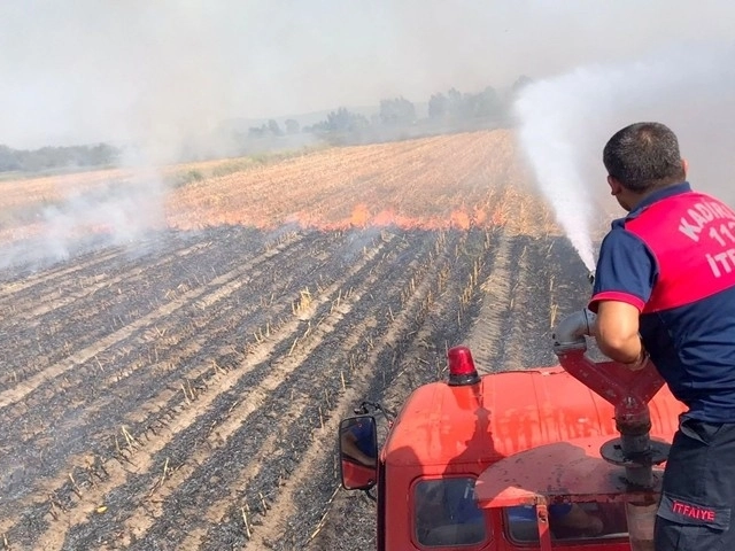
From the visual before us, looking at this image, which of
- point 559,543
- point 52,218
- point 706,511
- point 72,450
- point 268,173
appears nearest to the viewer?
point 706,511

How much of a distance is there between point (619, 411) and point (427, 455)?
2.53 ft

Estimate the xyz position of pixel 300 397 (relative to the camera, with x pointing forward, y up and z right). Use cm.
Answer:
(849, -132, -72)

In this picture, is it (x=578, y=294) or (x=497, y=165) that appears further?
(x=497, y=165)

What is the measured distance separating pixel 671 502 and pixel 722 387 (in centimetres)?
33

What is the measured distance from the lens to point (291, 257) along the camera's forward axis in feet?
51.3

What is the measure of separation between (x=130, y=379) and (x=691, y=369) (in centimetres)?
852

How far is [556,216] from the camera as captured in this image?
16.6m

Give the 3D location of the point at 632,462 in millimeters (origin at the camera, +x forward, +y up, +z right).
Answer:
(2260, -534, 758)

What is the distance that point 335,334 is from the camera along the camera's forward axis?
1050cm

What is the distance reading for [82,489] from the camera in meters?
7.02

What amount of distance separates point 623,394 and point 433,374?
6214 millimetres

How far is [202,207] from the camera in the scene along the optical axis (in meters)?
24.8

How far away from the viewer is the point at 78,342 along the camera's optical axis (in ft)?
37.4

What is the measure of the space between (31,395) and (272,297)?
165 inches

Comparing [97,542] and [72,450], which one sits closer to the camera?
[97,542]

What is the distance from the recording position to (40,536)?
20.9 ft

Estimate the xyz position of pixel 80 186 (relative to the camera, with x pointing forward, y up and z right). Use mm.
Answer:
(35743, 4037, -12995)

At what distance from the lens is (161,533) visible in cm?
621

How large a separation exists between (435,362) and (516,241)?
6259 mm

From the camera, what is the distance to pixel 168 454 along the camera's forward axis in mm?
7534

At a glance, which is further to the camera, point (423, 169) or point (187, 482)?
point (423, 169)

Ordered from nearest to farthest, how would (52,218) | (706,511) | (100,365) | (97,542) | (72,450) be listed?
(706,511) → (97,542) → (72,450) → (100,365) → (52,218)
